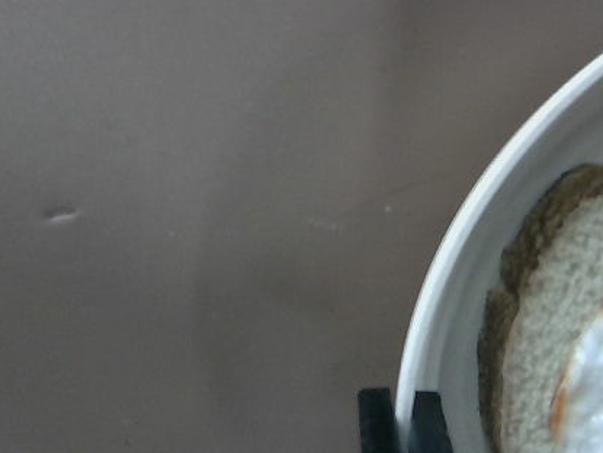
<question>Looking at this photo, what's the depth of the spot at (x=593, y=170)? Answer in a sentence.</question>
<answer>The spot at (x=593, y=170) is at a depth of 0.147 m.</answer>
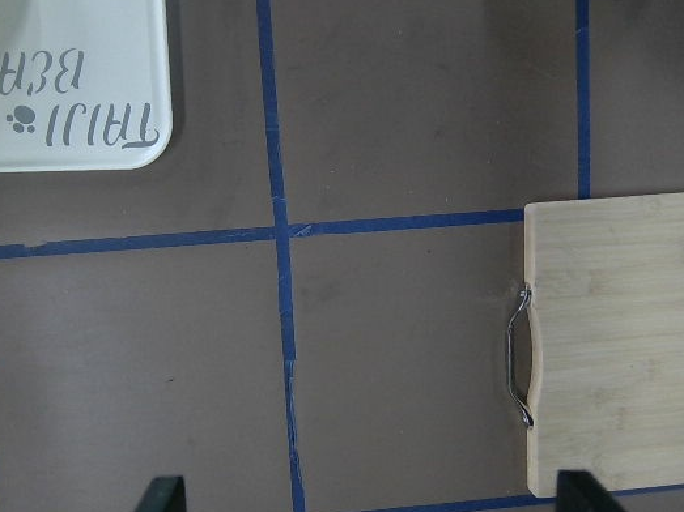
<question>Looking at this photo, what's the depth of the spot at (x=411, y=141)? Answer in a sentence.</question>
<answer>The spot at (x=411, y=141) is at a depth of 0.461 m.</answer>
